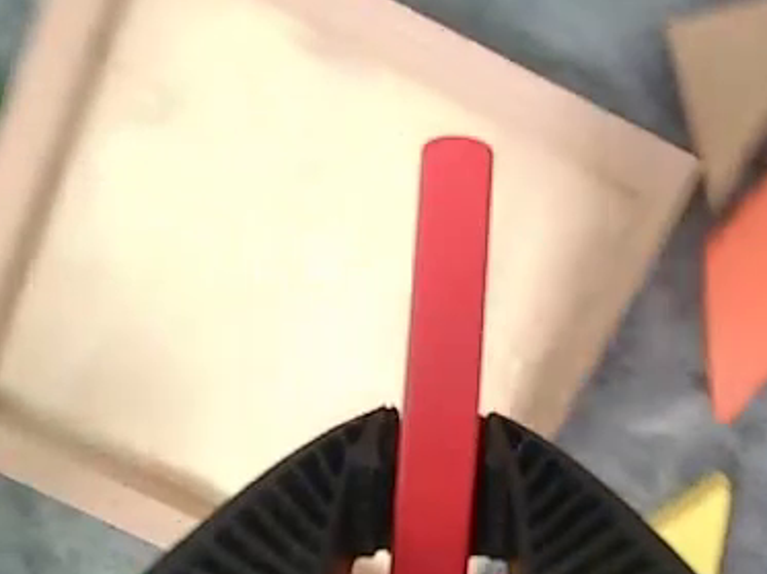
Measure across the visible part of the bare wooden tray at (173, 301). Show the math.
Actual size ≈ 12.4 cm
Edge pixels: (137, 534), (401, 6)
Size in pixels = √((401 - 137)² + (534 - 6)²) = 590 px
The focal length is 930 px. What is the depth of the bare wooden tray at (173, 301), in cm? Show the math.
Distance from the camera = focal length × actual size / size in pixels = 930 × 12.4 / 590 = 19.5 cm
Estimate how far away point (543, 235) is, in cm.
18.5
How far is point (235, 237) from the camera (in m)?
0.189
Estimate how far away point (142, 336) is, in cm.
19.6
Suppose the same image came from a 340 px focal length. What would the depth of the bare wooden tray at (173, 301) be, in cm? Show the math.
Distance from the camera = focal length × actual size / size in pixels = 340 × 12.4 / 590 = 7.1 cm
